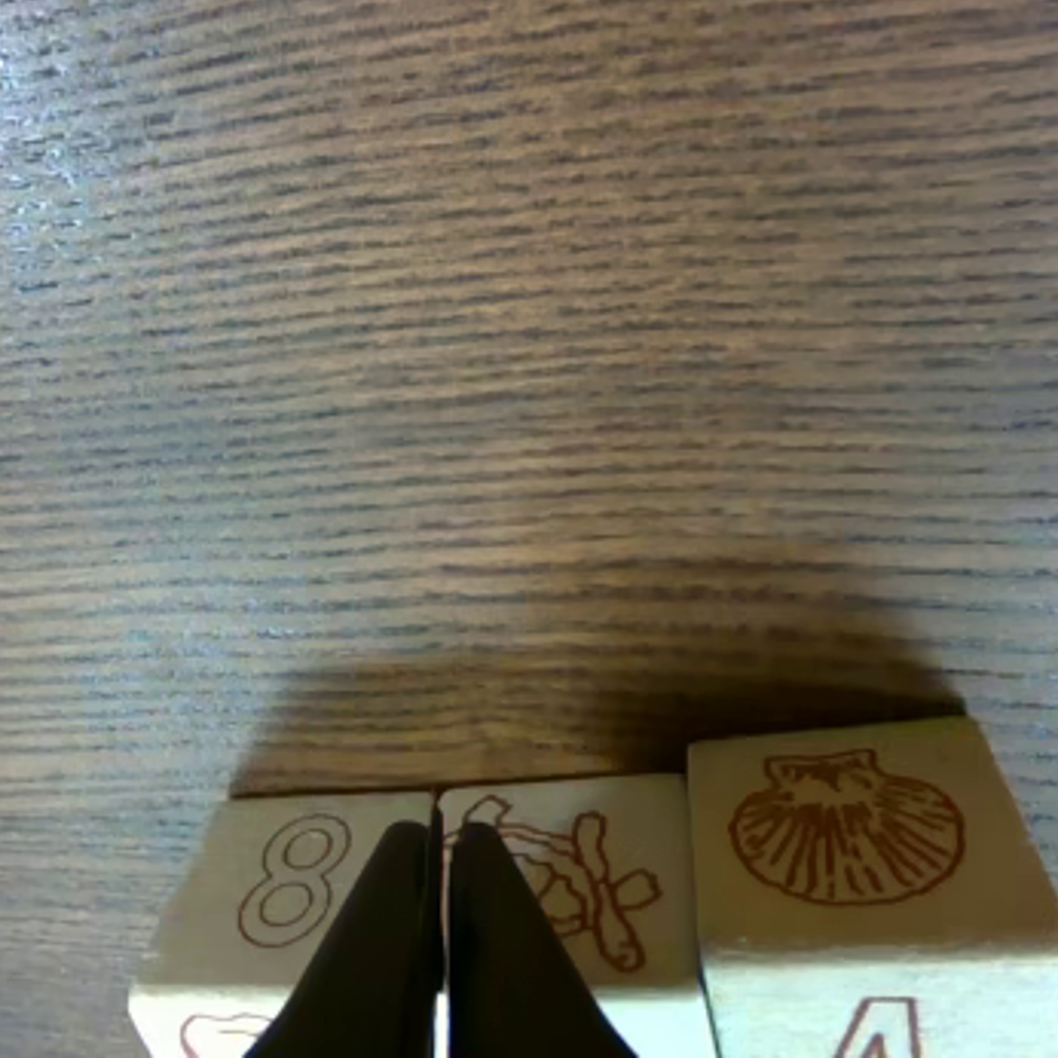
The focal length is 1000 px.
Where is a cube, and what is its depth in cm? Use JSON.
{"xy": [885, 934], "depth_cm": 8.2}
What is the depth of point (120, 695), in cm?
12.4
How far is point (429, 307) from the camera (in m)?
0.093
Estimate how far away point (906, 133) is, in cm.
8.0
